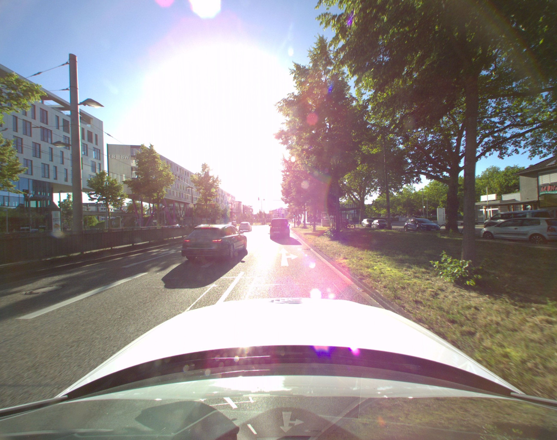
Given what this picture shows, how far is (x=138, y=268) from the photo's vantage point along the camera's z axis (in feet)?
24.3

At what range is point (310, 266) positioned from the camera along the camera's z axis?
23.8 ft

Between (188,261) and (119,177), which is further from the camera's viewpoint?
(119,177)

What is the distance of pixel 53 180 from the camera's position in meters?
41.4

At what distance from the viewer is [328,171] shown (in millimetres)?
13961

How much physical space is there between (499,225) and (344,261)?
1199 cm

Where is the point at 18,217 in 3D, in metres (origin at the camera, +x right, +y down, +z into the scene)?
(-45.04, -0.25, 35.61)

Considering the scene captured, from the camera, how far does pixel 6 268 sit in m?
6.02

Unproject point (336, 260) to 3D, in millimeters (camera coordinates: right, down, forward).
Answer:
(1927, 1485, 7452)

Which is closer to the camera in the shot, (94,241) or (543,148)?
(94,241)

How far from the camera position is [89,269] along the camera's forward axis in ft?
23.8

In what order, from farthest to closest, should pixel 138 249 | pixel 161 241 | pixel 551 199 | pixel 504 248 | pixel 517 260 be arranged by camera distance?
pixel 551 199 > pixel 161 241 > pixel 138 249 > pixel 504 248 > pixel 517 260

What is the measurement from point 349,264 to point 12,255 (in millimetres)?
10176

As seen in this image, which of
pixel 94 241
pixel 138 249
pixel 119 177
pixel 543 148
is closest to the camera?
pixel 94 241

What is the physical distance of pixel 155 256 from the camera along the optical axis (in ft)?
32.6

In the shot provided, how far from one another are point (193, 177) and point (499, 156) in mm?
29335

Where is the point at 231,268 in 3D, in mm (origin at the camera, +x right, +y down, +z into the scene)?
(-1750, 1681, 7214)

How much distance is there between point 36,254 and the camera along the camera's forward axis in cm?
681

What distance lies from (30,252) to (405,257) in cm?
1234

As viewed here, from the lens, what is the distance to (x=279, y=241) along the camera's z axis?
1640 centimetres

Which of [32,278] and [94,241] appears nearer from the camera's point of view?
[32,278]

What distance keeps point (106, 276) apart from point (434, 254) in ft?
35.9

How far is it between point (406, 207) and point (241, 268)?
6571cm
